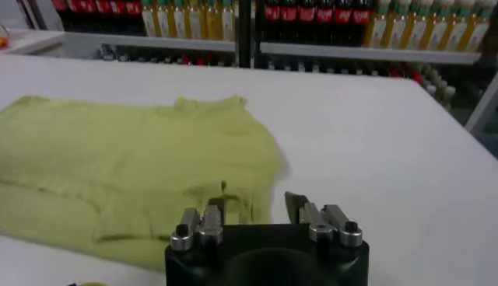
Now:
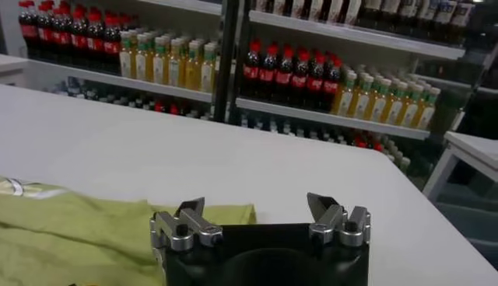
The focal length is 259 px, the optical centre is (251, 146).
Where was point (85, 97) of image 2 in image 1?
[118, 61]
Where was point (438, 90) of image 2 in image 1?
[494, 1]
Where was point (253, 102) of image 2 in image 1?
[278, 45]
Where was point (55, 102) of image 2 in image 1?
[93, 68]
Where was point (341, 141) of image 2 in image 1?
[376, 76]
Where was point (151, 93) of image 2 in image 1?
[178, 50]
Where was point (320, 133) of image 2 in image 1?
[352, 70]
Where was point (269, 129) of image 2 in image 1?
[297, 70]
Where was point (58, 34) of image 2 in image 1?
[84, 2]
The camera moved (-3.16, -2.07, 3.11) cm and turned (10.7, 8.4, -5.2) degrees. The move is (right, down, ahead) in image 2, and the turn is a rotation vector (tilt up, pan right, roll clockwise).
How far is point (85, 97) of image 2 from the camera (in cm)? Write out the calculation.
Match in image 1: (118, 61)
Lens distortion: small
Without the rotation = (118, 61) rotated by (-10.7, -8.4, 5.2) degrees = (81, 93)
Disparity in x = 81 - 85 = -4 px, too small to triangulate
Depth by eye: about 125.0 cm
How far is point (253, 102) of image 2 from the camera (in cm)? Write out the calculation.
Match in image 1: (278, 45)
Lens distortion: small
Without the rotation = (278, 45) rotated by (-10.7, -8.4, 5.2) degrees = (246, 99)
Disparity in x = 246 - 253 = -7 px, too small to triangulate
Depth by eye: about 113.4 cm
